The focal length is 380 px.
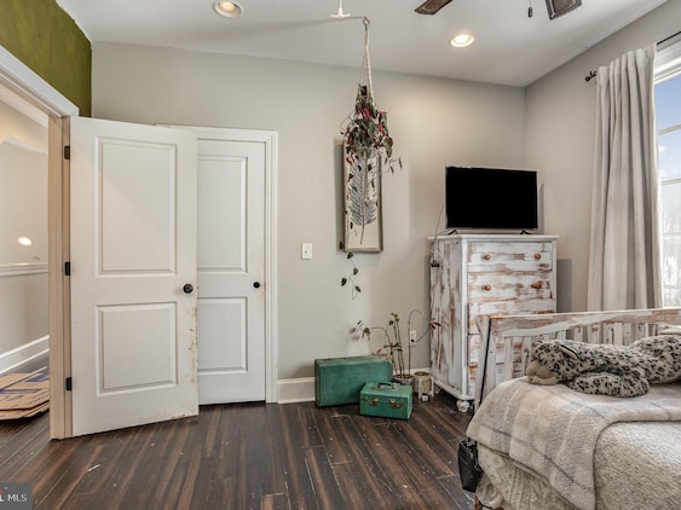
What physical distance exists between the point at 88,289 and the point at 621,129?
346 centimetres

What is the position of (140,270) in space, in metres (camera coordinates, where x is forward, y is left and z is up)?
(2.47, 1.31, -0.10)

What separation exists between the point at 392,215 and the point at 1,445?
2956mm

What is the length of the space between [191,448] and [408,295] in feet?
6.21

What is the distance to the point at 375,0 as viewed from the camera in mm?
2214

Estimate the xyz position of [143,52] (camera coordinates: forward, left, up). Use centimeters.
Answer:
(270, 141, 145)

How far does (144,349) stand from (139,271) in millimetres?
520

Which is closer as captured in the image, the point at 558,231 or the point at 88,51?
the point at 88,51

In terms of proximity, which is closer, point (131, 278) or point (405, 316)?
point (131, 278)

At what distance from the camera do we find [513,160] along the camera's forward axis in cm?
340

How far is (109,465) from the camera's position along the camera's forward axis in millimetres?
1997

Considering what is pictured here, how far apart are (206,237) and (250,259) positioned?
36 centimetres

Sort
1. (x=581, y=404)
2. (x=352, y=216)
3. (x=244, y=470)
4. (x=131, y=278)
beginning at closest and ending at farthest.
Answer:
(x=581, y=404) < (x=244, y=470) < (x=131, y=278) < (x=352, y=216)

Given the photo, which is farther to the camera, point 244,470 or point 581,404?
point 244,470

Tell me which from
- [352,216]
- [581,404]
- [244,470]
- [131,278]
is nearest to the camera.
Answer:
[581,404]

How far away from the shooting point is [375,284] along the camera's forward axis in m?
3.09

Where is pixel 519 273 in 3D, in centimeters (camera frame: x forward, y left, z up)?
(277, -129, -14)

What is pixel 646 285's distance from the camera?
2.28m

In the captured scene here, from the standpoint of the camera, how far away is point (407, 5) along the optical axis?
226 centimetres

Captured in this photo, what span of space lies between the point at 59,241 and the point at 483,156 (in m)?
3.22

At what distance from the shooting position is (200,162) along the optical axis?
275 centimetres

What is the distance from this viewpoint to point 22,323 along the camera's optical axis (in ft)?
12.7

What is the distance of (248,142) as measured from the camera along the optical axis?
283cm
